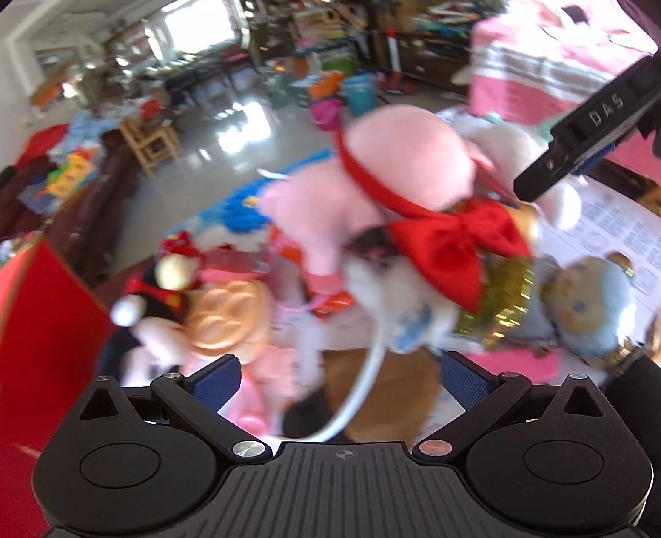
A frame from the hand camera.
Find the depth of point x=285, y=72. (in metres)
approximately 2.48 metres
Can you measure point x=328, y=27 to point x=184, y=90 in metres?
approximately 2.44 metres
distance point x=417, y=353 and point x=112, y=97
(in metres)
approximately 4.77 metres
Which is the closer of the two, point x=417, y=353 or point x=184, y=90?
point x=417, y=353
